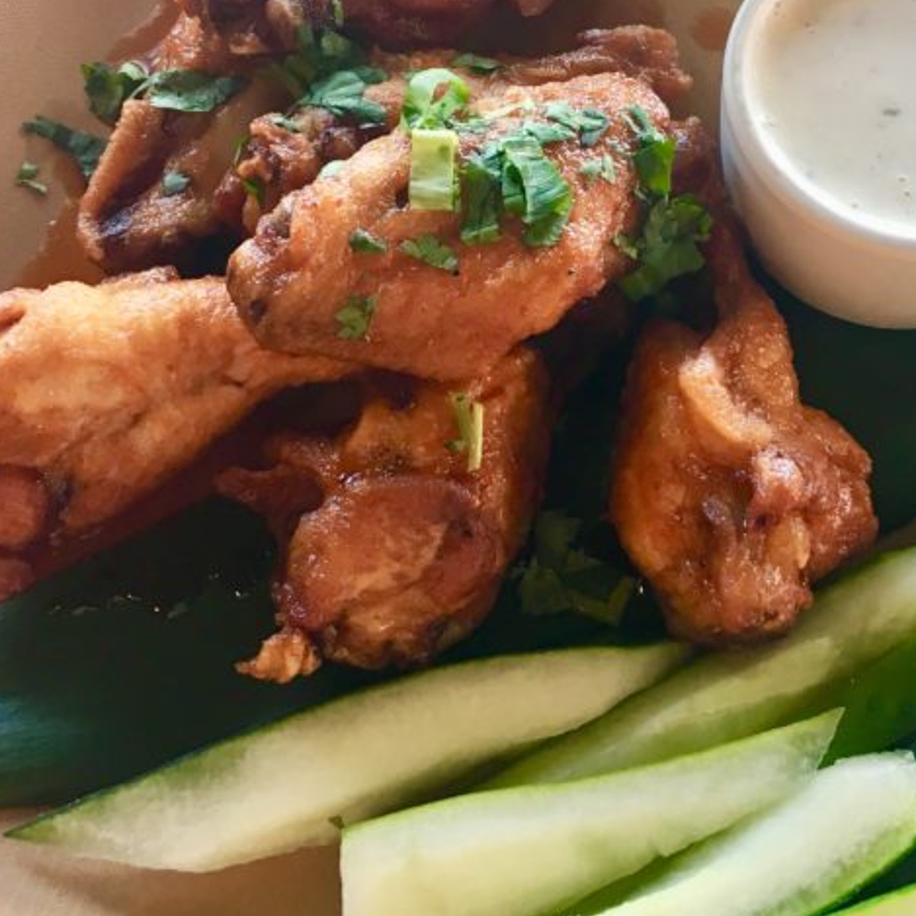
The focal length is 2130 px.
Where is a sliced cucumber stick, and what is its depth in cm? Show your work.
Location: (346, 758)
Endpoints: (16, 836), (682, 649)
Size in the image = sqrt((682 - 16)^2 + (836 - 649)^2) = 692 px
Actual size ≈ 10.2 cm
Depth = focal length * actual size / size in the image = 2130 * 10.2 / 692 = 31.4 cm
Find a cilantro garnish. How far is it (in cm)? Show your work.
Location: (155, 88)
Endpoints: (84, 86), (239, 92)
Size in the image = sqrt((239 - 84)^2 + (92 - 86)^2) = 155 px
Actual size ≈ 2.7 cm
Depth = focal length * actual size / size in the image = 2130 * 2.7 / 155 = 37.1 cm
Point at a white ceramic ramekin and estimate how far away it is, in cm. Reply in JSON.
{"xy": [868, 245], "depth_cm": 33.5}
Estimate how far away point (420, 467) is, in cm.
32.8
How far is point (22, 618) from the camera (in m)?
0.333
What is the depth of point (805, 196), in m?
0.339
